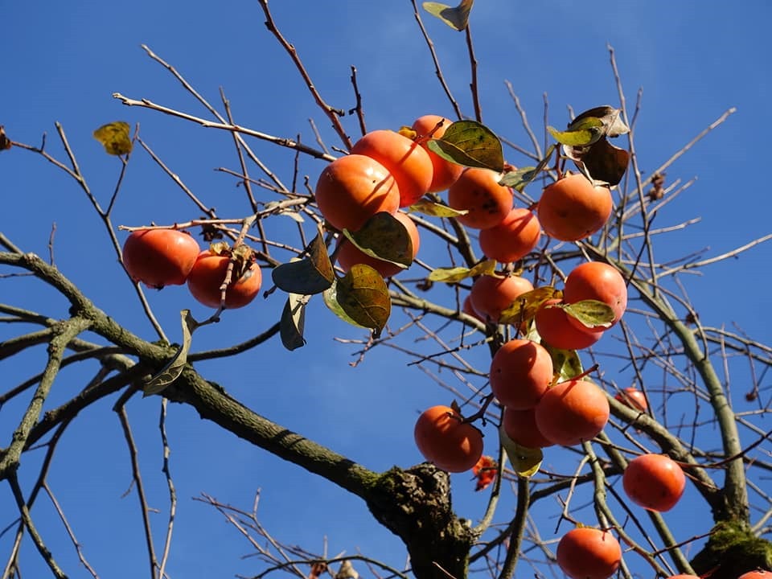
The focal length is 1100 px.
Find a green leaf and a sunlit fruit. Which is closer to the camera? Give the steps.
Green leaf: pixel (175, 360), depth ≈ 106.9 cm
Sunlit fruit: pixel (355, 191), depth ≈ 96.2 cm
Comparison: 96.2 < 106.9
Closer to the camera: sunlit fruit
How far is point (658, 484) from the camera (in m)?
1.346
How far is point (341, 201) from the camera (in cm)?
96.4
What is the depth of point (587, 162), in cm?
119.3
